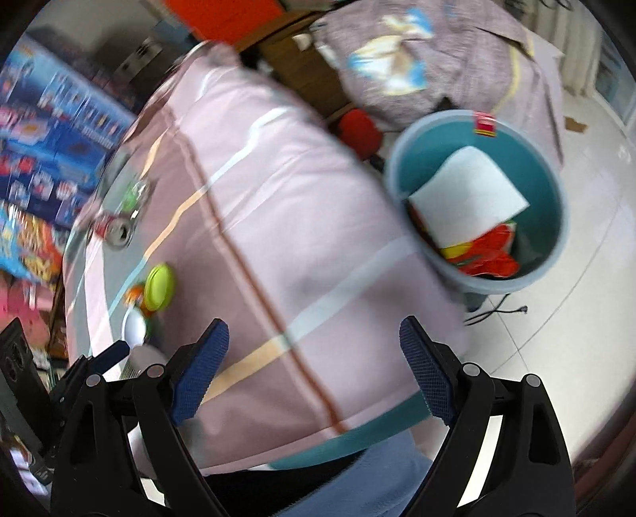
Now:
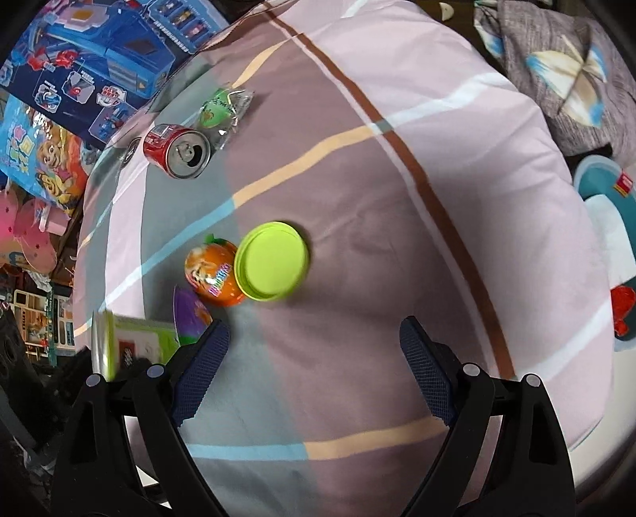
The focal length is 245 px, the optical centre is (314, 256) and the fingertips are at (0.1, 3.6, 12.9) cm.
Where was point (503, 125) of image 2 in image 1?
[268, 152]
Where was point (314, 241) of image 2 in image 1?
[177, 272]
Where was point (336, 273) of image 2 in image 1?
[188, 290]
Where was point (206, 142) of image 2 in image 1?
[128, 222]
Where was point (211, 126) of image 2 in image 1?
[129, 210]
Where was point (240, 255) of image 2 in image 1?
[147, 287]
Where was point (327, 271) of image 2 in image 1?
[184, 288]
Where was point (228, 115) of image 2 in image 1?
[137, 200]
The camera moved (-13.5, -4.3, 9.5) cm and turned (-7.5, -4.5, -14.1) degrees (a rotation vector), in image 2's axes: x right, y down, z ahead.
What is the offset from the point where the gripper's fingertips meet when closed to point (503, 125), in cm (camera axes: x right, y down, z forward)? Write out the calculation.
In image 1: (268, 152)
Lens distortion: too large to triangulate
Depth by eye ≈ 11.9 cm
Right of the camera ≈ 13.8 cm
Down from the camera ≈ -9.6 cm
From the fingertips = (right, down, depth) - fingertips = (13.8, -9.6, 11.9) - (0.1, 3.6, 12.9) = (13.7, -13.2, -1.0) cm
Between the fingers? no
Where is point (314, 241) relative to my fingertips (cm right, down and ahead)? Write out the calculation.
In image 1: (177, 272)
Lens distortion: too large to triangulate
Depth by eye ≈ 16.4 cm
Right of the camera = (x - centre x) · depth / focal length = (314 - 314) · 16.4 / 245 = 0.0 cm
Down from the camera = (y - centre y) · depth / focal length = (241 - 256) · 16.4 / 245 = -1.0 cm
From the fingertips = (right, down, depth) - fingertips = (0.0, -1.0, 16.4) - (0.1, 3.6, 12.9) = (-0.1, -4.6, 3.5) cm
Between the fingers? no
